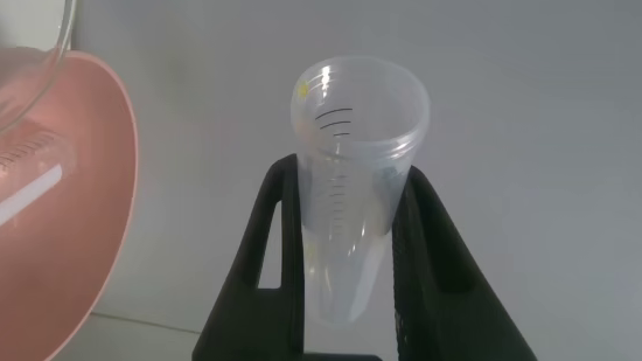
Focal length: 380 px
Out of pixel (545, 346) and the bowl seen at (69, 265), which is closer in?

The bowl seen at (69, 265).

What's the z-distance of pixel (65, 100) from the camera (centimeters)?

19.7 cm.

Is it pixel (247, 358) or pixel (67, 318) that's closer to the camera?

Pixel (247, 358).

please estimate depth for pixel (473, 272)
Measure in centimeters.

8.4 cm.

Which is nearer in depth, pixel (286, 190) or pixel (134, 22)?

Pixel (286, 190).

